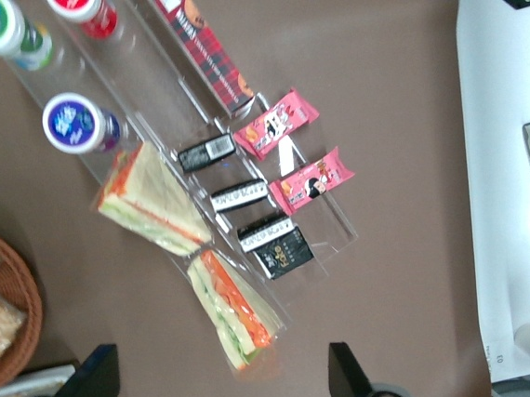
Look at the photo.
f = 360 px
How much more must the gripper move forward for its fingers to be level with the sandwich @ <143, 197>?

19.9 cm along the approach axis.

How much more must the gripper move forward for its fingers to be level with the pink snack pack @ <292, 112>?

39.1 cm along the approach axis.

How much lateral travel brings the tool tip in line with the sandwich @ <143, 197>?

Around 9.4 cm to the left.

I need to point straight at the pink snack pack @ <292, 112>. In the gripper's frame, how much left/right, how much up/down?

Move the gripper 7.0 cm to the right and 16.7 cm up.

